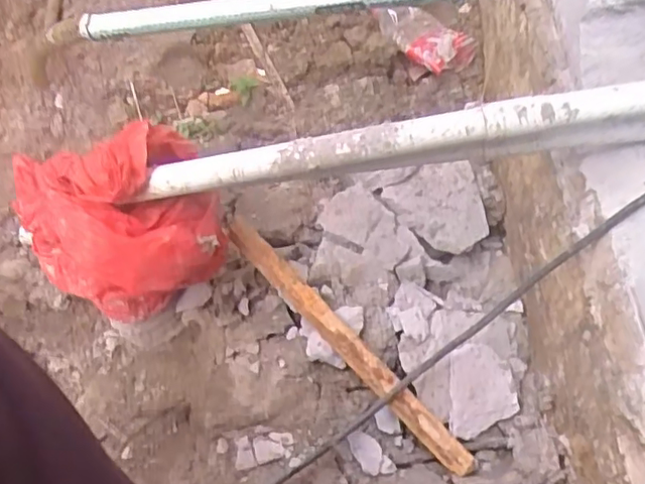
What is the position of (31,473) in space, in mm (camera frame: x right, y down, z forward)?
(-87, 69, 179)

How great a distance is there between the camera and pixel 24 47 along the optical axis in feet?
3.80

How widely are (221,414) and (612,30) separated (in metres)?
0.62

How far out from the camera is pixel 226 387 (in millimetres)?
772

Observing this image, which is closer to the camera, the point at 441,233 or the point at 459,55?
the point at 441,233

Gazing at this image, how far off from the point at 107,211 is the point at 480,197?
0.51 metres

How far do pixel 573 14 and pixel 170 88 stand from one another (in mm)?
644

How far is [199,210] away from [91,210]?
128mm

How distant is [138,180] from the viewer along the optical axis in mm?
603

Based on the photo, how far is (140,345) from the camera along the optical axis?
32.90 inches

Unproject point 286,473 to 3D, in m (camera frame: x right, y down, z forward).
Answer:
(-0.043, 0.275, 0.719)

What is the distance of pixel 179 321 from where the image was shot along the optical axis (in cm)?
81.1

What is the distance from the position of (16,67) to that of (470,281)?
2.999 feet

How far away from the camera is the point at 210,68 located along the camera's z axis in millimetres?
1085

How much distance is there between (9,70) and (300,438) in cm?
89.2

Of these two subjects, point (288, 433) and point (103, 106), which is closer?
point (288, 433)

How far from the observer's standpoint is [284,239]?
82.7 centimetres

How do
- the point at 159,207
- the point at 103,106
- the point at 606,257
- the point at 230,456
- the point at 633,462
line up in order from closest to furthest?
the point at 633,462 < the point at 606,257 < the point at 159,207 < the point at 230,456 < the point at 103,106

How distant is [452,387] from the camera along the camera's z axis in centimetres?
71.1

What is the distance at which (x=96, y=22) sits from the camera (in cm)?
55.6

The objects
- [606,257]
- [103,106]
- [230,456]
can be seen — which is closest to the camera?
[606,257]

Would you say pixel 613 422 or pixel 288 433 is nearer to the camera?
pixel 613 422

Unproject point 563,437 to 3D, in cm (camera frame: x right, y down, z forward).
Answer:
(26.3, 21.2, 65.9)
